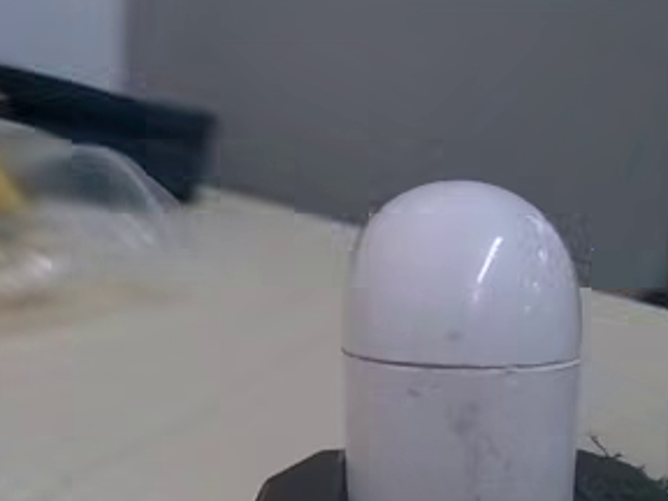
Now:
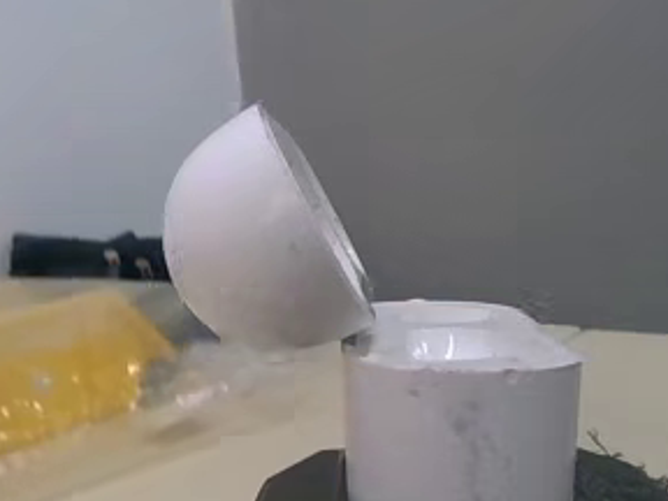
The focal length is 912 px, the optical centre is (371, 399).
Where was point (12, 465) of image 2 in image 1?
out of view
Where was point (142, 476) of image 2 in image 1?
out of view
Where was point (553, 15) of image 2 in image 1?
out of view
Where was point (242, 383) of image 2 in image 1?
[101, 258]
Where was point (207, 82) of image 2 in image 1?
out of view
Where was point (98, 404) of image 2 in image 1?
out of view
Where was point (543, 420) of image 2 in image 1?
moved
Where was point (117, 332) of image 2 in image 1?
out of view
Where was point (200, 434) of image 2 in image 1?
[47, 309]
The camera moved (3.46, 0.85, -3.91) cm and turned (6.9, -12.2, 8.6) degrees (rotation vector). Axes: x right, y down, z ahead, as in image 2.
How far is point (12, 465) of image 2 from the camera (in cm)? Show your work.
Same point in image 1: out of view, so can't triangulate
Depth by eye ≈ 46.1 cm
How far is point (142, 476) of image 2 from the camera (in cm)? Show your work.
Same point in image 1: out of view, so can't triangulate
Depth by eye ≈ 48.1 cm
